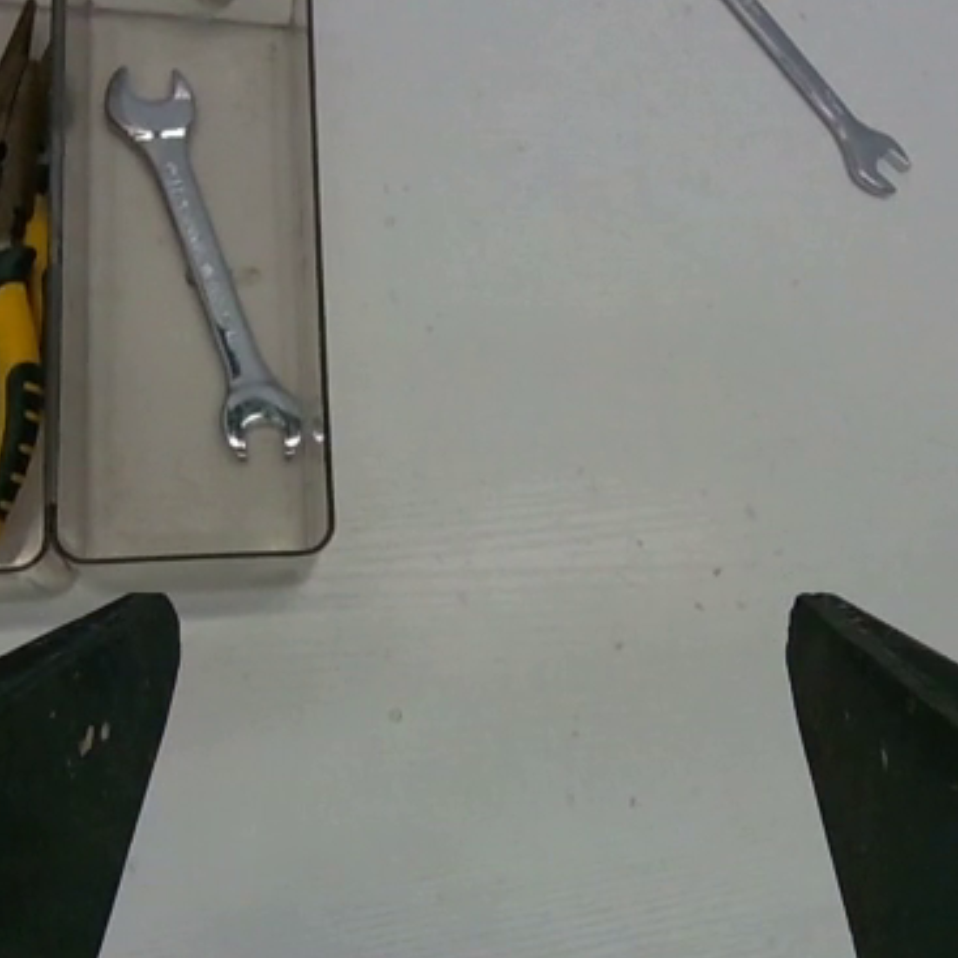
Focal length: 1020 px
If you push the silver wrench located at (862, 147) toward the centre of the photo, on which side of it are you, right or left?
right
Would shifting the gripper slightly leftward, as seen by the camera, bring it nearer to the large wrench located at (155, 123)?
yes
